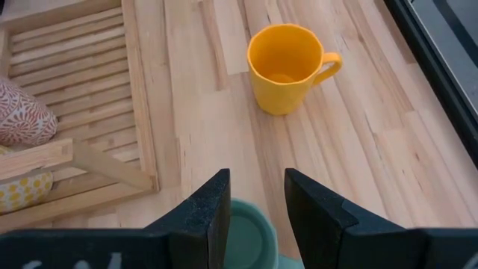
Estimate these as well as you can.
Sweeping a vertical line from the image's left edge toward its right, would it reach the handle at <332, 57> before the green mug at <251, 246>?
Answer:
No
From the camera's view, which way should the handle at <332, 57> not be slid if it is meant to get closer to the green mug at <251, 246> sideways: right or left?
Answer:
Right
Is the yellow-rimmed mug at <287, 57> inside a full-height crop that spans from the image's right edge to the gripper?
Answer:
Yes
